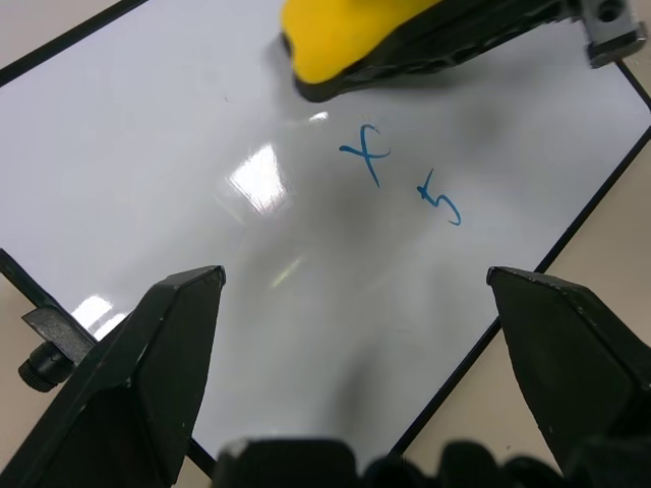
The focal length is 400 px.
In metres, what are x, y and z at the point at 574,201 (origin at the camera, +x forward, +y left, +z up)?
(0.202, -0.126, 0.023)

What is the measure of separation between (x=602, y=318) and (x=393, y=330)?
0.10 meters

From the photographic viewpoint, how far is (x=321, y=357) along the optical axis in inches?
6.17

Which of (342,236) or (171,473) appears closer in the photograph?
(171,473)

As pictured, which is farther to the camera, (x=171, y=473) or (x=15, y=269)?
(x=15, y=269)

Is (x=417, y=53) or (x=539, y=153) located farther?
(x=539, y=153)

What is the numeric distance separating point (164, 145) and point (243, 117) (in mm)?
33

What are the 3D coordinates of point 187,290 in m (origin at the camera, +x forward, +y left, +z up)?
(0.080, 0.028, -0.009)

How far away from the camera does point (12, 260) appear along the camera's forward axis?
130mm

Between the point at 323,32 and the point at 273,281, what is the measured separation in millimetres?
96

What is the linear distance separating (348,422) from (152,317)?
11.1 centimetres

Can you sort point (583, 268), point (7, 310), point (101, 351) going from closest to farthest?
point (101, 351) < point (7, 310) < point (583, 268)

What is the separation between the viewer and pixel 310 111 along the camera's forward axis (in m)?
0.17

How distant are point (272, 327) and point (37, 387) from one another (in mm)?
77

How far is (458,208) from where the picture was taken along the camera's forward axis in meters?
0.18

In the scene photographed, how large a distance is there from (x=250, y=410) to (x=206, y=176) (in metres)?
0.09

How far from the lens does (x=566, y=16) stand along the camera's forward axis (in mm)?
124

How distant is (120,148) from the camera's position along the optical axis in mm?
145

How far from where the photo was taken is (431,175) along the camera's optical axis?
0.592ft

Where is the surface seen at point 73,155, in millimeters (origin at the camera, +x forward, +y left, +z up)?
(140, 89, 32)

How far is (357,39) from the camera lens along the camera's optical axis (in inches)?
5.89

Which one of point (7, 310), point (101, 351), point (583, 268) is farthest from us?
point (583, 268)

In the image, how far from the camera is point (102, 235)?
0.14 m
